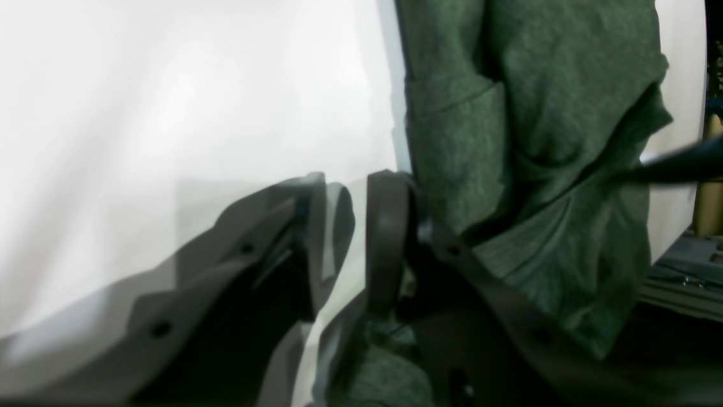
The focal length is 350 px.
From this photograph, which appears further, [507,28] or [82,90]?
[507,28]

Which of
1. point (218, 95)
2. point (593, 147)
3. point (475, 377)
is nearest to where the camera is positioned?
point (475, 377)

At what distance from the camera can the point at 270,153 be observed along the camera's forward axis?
105 mm

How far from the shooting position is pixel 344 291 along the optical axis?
132 mm

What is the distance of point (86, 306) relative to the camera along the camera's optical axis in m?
0.08

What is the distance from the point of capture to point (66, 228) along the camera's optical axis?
0.08 m

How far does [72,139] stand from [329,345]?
101 mm

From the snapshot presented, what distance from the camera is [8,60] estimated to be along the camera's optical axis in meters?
0.07

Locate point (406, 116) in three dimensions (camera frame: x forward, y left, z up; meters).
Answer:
(0.137, -0.017, 0.033)

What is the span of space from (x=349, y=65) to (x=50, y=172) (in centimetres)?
8.6

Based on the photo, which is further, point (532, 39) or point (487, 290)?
point (532, 39)

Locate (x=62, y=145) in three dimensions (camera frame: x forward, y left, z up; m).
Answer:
(0.074, 0.064, 0.013)

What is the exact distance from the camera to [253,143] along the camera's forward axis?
0.331 ft

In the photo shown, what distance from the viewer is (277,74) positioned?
10.2cm

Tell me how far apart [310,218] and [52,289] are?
2.38 inches

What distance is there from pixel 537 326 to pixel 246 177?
8.2 centimetres

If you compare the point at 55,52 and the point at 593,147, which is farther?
the point at 593,147

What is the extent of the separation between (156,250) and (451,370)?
0.08 m

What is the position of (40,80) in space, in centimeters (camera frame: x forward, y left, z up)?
(7.1, 6.6, 2.5)

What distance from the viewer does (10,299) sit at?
0.07 metres

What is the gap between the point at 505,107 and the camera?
136 mm

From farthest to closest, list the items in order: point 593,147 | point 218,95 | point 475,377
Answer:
point 593,147, point 218,95, point 475,377
